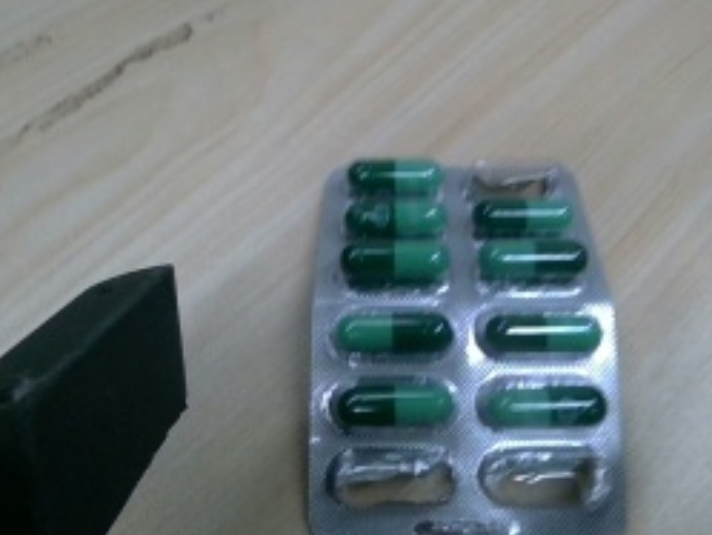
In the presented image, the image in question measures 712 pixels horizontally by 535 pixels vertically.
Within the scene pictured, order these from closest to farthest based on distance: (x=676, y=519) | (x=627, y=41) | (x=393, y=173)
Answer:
(x=676, y=519) → (x=393, y=173) → (x=627, y=41)

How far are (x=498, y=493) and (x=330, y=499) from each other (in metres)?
0.032

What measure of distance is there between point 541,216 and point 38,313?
0.360 feet

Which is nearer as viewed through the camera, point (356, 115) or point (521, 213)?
point (521, 213)

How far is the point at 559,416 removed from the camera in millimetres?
112

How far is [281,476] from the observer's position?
122 mm

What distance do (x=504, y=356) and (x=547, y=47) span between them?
0.299 feet

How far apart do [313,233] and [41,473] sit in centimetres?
8.8

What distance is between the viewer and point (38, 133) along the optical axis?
0.156 metres

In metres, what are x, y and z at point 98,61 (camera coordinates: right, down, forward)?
(-0.067, -0.054, 0.165)

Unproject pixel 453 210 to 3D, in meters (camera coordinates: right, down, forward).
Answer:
(0.022, -0.013, 0.137)

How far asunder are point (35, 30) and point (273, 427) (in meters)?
0.126

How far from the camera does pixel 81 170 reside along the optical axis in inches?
5.95

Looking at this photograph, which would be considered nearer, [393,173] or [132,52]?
[393,173]

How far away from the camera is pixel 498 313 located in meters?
0.122

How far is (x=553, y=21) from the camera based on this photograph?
16.6 cm

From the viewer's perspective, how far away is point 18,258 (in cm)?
14.2

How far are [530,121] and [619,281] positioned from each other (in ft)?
0.152

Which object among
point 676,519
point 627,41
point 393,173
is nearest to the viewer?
point 676,519

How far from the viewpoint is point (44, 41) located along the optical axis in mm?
169

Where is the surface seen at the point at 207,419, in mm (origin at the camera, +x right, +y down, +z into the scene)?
(-29, 30, 128)

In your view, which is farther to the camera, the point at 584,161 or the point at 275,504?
the point at 584,161

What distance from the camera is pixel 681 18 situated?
166mm
